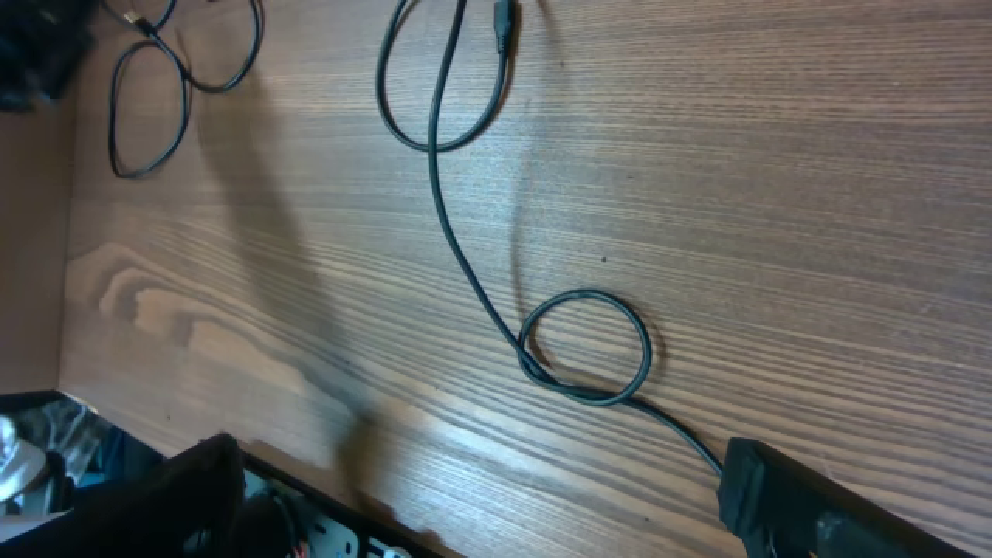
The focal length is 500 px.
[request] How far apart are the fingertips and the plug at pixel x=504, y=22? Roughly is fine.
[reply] 0.35 m
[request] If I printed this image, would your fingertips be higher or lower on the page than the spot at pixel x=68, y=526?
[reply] higher
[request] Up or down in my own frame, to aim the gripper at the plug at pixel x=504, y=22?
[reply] up
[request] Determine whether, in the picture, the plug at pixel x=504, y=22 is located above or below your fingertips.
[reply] above
